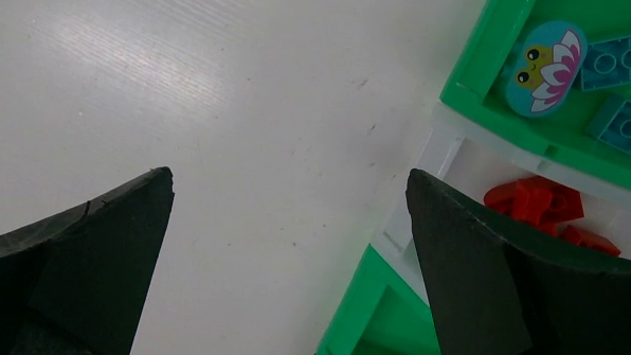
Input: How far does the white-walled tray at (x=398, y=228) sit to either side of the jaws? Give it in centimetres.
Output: right: 7.4 centimeters
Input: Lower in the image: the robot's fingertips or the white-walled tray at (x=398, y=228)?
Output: the white-walled tray at (x=398, y=228)
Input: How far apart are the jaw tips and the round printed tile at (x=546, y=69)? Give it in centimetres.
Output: 20.2 centimeters
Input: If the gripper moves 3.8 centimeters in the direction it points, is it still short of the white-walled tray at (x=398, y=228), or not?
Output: yes
